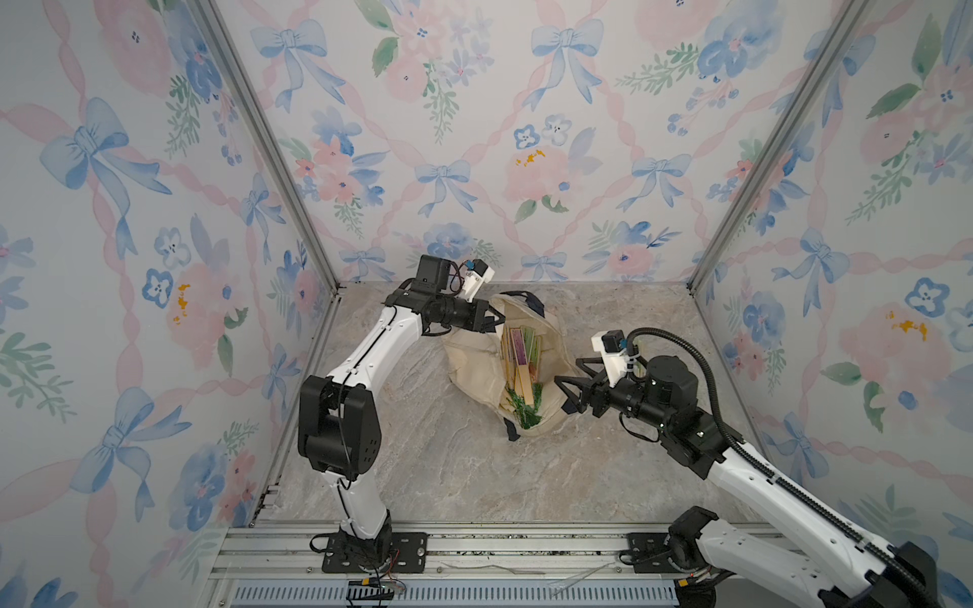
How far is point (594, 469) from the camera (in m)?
0.867
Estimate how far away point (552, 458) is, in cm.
88.3
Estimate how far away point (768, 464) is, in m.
0.506
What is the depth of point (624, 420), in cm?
94.6
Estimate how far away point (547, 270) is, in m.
1.242
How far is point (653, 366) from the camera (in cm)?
57.5
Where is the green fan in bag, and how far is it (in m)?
(528, 415), 0.922 m
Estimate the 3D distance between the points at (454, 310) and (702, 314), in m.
0.894
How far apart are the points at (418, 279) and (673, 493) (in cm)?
71.8
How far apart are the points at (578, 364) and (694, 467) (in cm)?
27.1
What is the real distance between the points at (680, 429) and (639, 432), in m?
0.370
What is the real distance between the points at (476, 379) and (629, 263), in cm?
65.5
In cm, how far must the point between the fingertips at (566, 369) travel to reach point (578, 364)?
3.8
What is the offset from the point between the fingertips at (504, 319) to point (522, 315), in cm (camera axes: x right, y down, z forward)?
4.0, -0.8, -0.3
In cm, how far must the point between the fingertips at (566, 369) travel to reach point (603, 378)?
9.3
